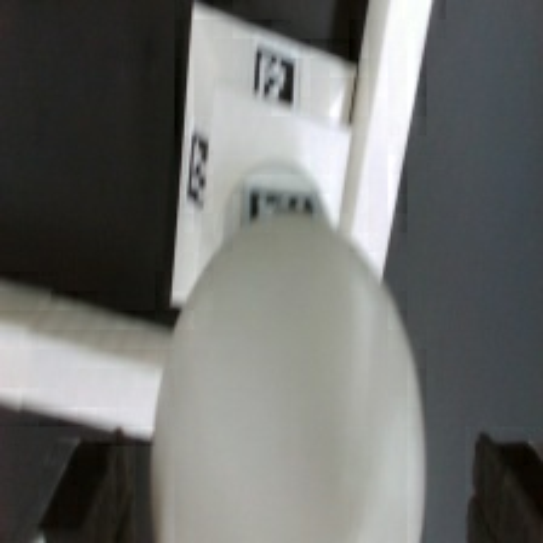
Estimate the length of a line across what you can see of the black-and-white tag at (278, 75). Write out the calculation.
Physical size ≈ 2.0 cm
Opposite edges: (255, 75), (294, 75)
Apparent size = 294 − 255 = 39 px
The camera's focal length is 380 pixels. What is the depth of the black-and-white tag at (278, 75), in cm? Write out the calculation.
Depth = focal length × physical size ÷ apparent size = 380 × 2.0 ÷ 39 = 19.5 cm
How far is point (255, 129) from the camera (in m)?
0.152
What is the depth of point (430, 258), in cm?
23.4
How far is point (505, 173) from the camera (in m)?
0.232
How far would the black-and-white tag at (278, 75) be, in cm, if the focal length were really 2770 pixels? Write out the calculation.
Depth = focal length × physical size ÷ apparent size = 2770 × 2.0 ÷ 39 = 142.1 cm
